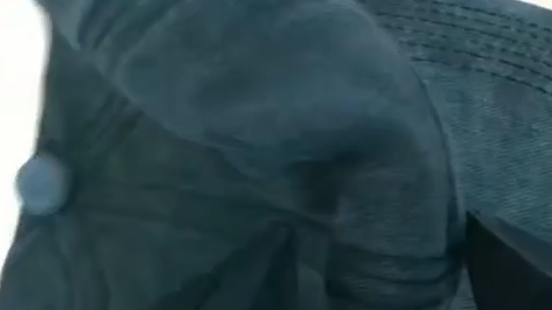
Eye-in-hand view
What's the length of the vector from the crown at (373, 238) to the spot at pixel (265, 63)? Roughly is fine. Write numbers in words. Four centimetres.
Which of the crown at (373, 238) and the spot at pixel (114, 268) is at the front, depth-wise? The crown at (373, 238).
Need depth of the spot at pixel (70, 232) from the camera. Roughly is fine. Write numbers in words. Thirteen centimetres.
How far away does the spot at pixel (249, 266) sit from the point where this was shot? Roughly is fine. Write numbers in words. Eight centimetres.
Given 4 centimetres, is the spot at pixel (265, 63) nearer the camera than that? No.
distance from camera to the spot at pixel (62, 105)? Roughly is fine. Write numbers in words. Fourteen centimetres.
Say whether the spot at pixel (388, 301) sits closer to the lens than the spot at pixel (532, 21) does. Yes.
